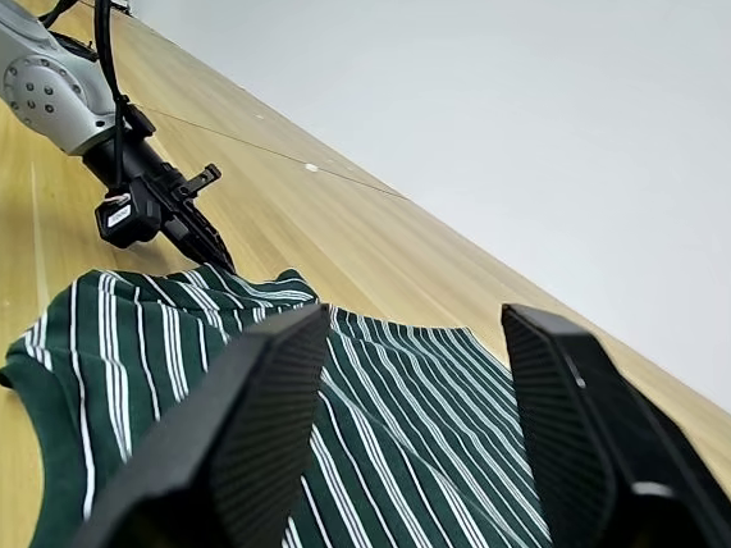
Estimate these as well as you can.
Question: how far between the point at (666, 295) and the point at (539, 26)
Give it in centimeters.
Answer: 55.6

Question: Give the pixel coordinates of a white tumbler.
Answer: Not in frame

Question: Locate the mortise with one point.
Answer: Mortise not visible

